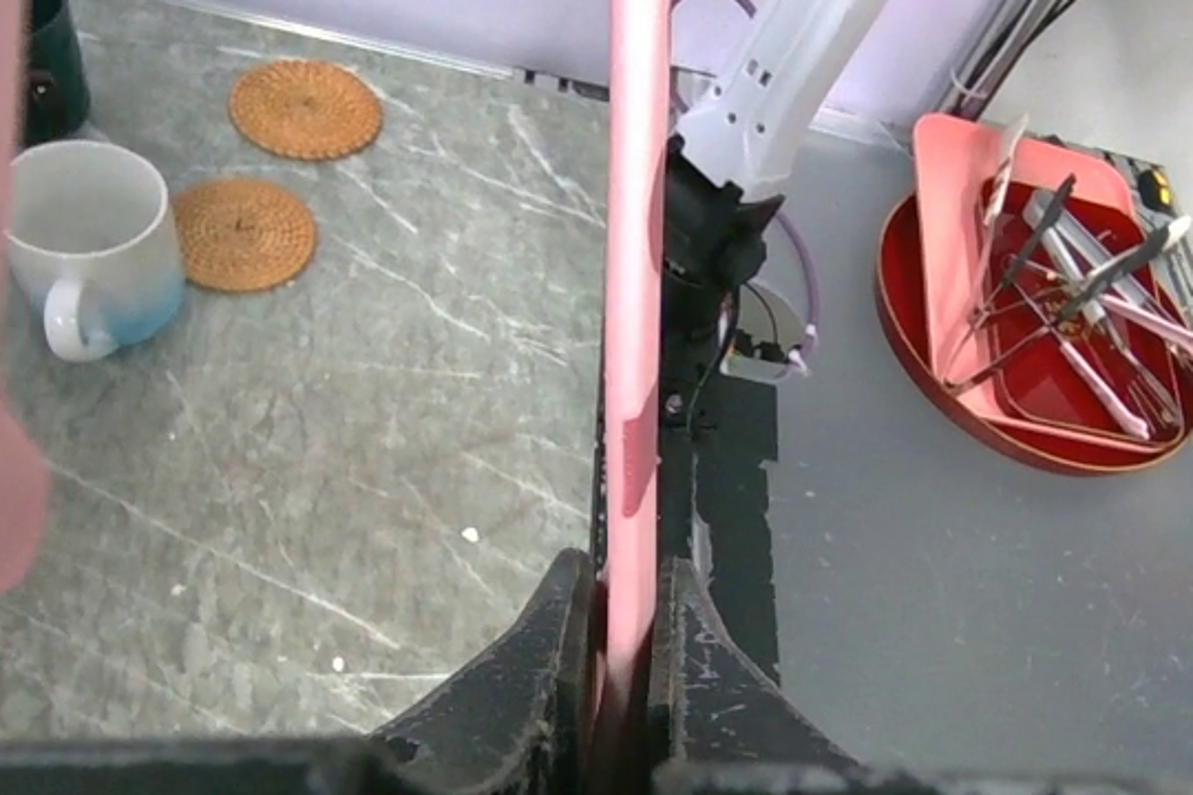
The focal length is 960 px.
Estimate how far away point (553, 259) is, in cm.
70.7
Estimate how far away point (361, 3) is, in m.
0.802
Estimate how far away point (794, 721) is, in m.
0.084
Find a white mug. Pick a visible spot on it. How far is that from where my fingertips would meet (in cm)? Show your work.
Where the fingertips would meet: pixel (636, 575), depth ≈ 14.9 cm
White mug: pixel (96, 263), depth ≈ 50.4 cm
Ahead = object depth - fingertip depth = 50.4 - 14.9 = 35.5 cm
Right of the fingertips ≈ -30.3 cm
Down from the fingertips ≈ -12.4 cm
Straight-line distance = √(ahead² + right² + down²) = √(35.5² + (-30.3)² + (-12.4)²) = 48.3 cm
